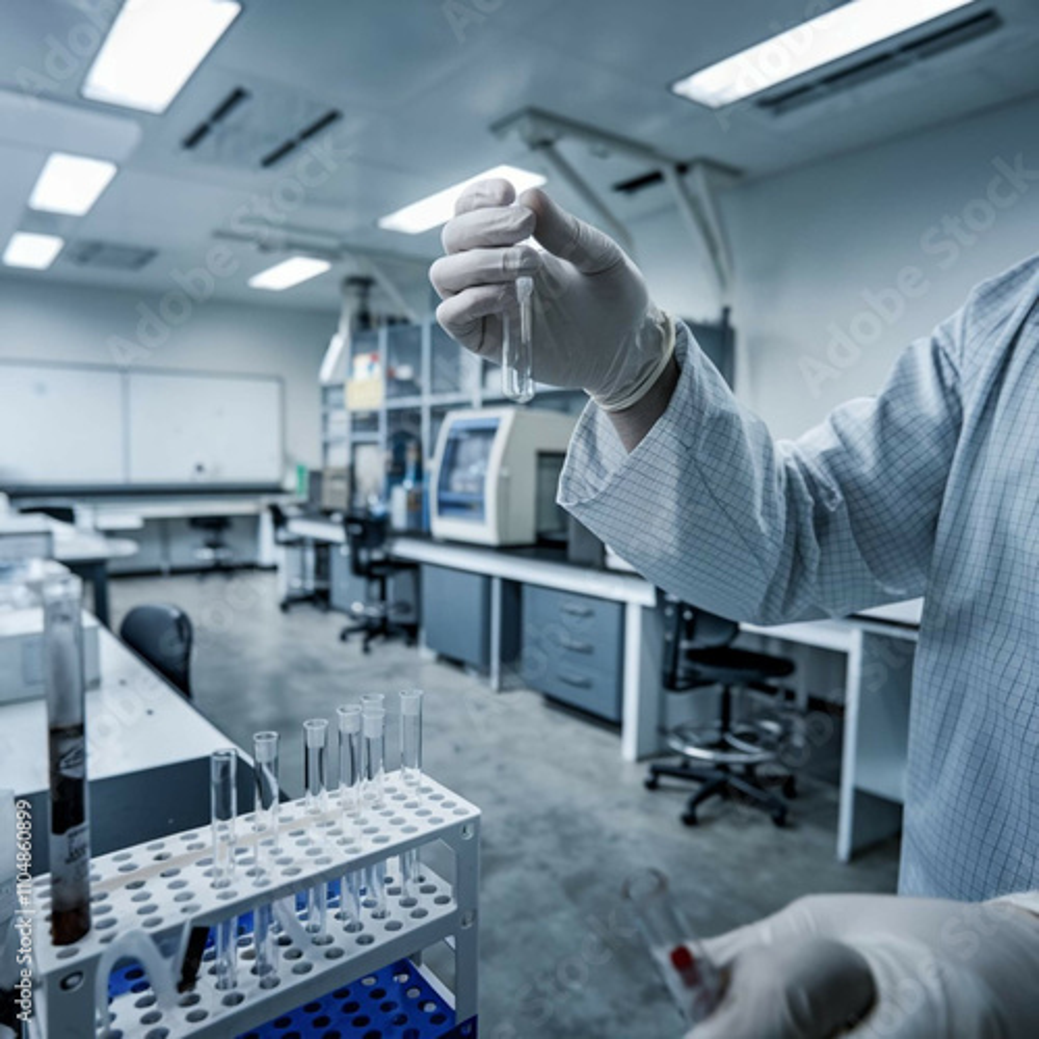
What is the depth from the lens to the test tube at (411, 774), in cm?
73.8
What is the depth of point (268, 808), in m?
0.690
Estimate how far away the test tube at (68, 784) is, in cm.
52.2
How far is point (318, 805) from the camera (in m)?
0.697
